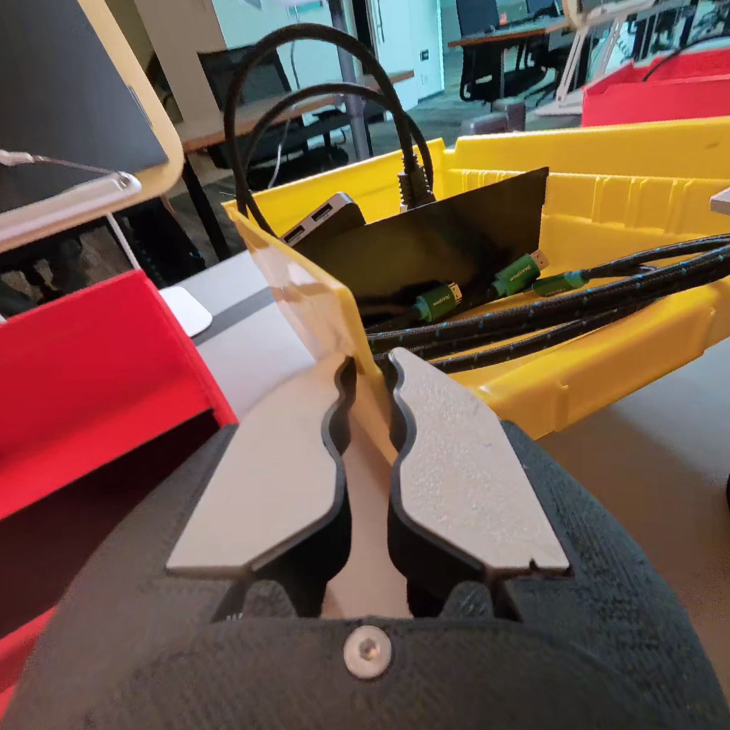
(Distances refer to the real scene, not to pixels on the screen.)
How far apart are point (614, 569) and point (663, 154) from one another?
9.29 inches

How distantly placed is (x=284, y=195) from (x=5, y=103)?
25.8 cm

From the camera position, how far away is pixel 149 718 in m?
0.043

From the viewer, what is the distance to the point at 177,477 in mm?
79

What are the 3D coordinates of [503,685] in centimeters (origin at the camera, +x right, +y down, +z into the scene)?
(1.7, 3.8, 4.5)

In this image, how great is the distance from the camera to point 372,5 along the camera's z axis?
4.633 meters

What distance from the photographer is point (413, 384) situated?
107mm

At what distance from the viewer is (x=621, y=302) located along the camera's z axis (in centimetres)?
13.8

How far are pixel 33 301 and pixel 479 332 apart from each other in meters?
2.514

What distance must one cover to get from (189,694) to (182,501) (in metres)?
0.034

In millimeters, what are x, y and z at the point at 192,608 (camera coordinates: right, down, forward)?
(-25, 36, 57)

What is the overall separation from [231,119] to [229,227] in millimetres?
3180

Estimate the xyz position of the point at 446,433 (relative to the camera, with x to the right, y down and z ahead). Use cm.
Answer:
(1.9, 1.6, 9.0)

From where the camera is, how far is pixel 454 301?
27.4 cm

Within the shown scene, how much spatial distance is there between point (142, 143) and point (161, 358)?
0.715 ft

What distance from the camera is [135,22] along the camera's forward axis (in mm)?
5049

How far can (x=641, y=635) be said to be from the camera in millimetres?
53

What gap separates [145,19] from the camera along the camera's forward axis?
15.776 ft
